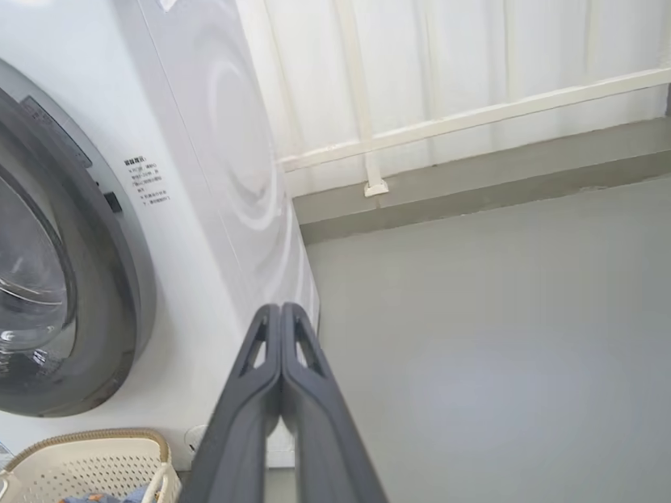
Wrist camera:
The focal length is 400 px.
[INFO] pixel x=556, y=337 distance from viewpoint: 705 millimetres.
[INFO] farther from camera (pixel x=111, y=242 vs pixel x=350, y=137): Pixel x=350, y=137.
[INFO] farther from viewpoint pixel x=334, y=4 vs pixel x=393, y=404: Pixel x=334, y=4.
[INFO] 3D distance between pixel x=393, y=404 and pixel x=111, y=242: 492 millimetres.
[INFO] camera-to-pixel x=562, y=222 distance: 1012 millimetres.
